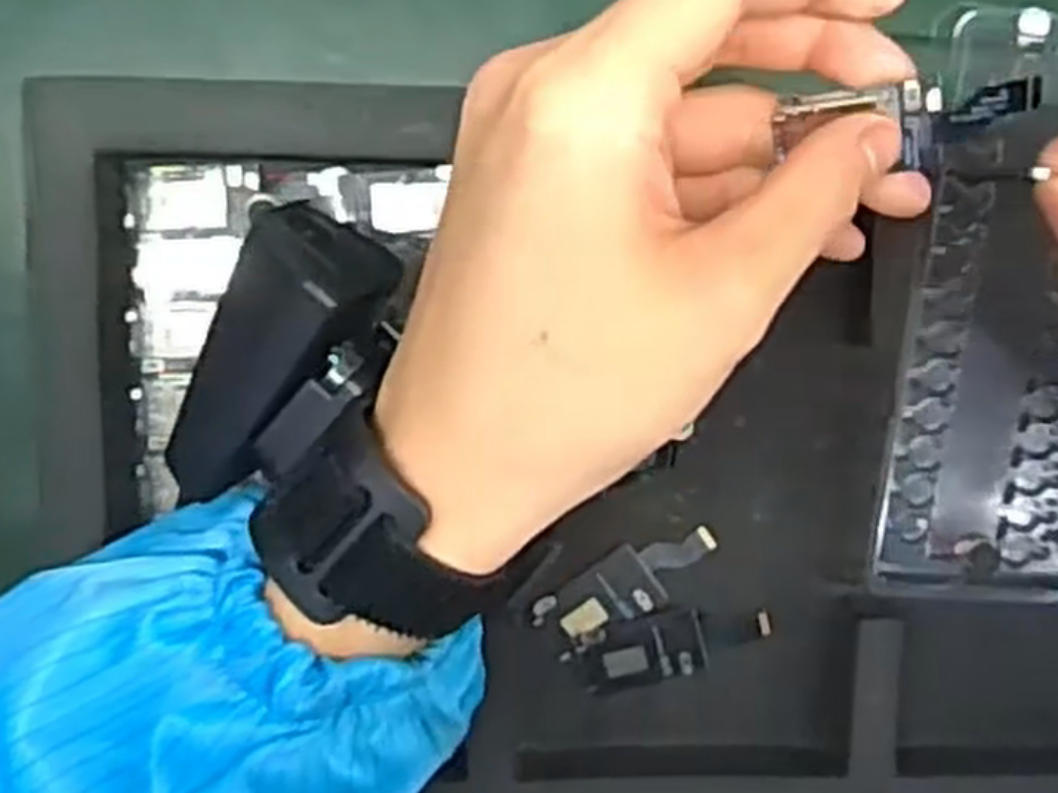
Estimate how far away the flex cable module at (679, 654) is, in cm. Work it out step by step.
Edges: (576, 670), (770, 613)
Actual size ≈ 6.3 cm
Apparent size = √((770 − 576)² + (670 − 613)²) = 202 px
Focal length ≈ 1170 px
Depth = focal length × actual size ÷ apparent size = 1170 × 6.3 ÷ 202 = 36.5 cm
